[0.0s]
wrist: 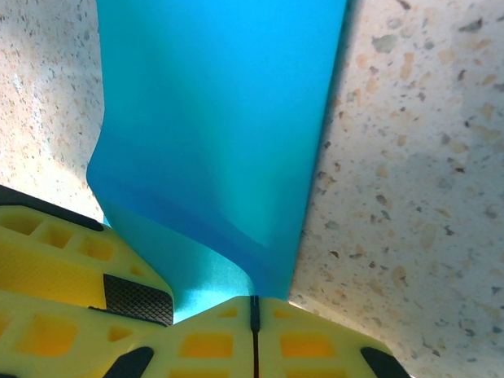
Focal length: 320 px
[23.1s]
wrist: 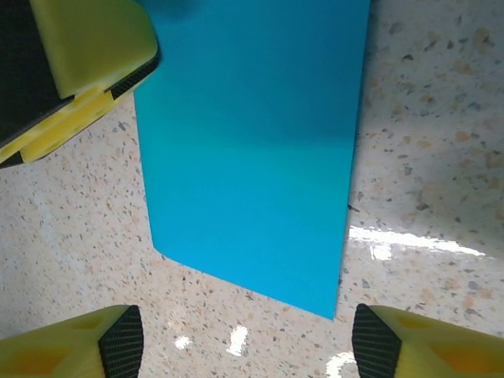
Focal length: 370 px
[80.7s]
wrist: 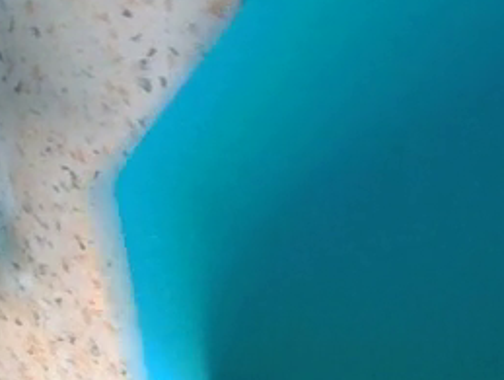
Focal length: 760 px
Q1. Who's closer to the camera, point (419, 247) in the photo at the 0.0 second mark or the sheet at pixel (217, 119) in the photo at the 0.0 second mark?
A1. Point (419, 247) in the photo at the 0.0 second mark, by the look of it.

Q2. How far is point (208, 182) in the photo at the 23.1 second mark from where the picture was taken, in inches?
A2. Maybe 6.0 in.

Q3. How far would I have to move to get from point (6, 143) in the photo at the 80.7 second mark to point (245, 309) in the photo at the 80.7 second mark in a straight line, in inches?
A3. approx 3.9 in

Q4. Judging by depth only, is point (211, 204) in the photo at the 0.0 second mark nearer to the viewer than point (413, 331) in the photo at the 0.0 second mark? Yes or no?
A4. No

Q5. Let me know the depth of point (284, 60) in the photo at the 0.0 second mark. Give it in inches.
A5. Around 3.0 in.

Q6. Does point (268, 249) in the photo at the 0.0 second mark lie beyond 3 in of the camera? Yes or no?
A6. Yes

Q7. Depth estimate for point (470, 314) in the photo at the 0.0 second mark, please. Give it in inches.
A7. Approximately 2.7 in.

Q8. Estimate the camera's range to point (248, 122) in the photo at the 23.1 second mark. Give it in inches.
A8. About 5.1 in from the camera.

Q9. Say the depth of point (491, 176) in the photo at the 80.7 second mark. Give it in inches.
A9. 2.6 in from the camera.

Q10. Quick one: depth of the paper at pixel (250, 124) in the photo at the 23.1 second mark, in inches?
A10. Around 5.1 in.

